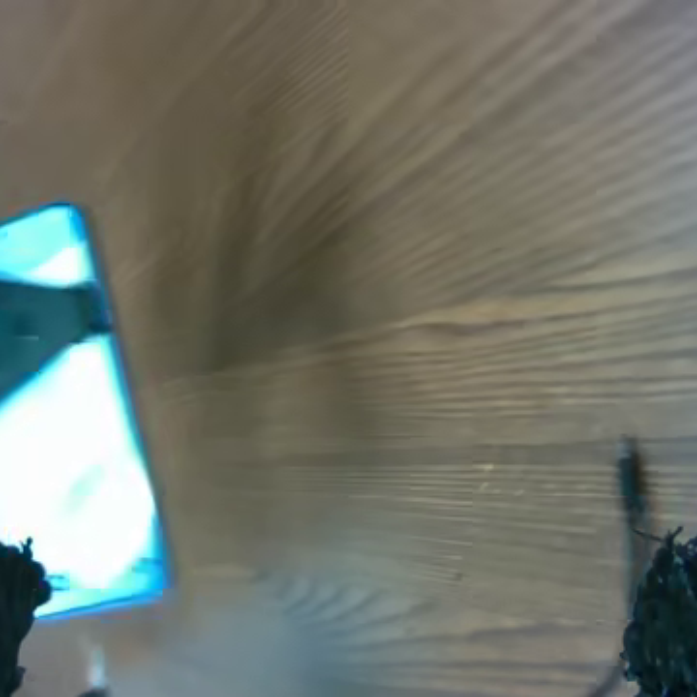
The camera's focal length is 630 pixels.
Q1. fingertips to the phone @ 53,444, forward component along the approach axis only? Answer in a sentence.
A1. The forward offset of the phone @ 53,444 from the gripper's fingertips along the gripper's pointing direction is 13.9 cm.

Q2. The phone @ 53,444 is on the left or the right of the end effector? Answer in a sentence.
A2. To reach the phone @ 53,444, the hand has to go left.

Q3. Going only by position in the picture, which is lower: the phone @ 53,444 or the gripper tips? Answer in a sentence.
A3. In the picture, the gripper tips appear lower than the phone @ 53,444.

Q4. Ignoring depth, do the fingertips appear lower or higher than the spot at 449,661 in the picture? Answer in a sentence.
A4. In the picture, the fingertips appear higher than the spot at 449,661.

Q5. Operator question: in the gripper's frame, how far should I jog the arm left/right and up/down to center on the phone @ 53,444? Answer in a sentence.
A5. To line the gripper up with the phone @ 53,444 in its own frame, it should move 11.7 cm left and 6.9 cm down.

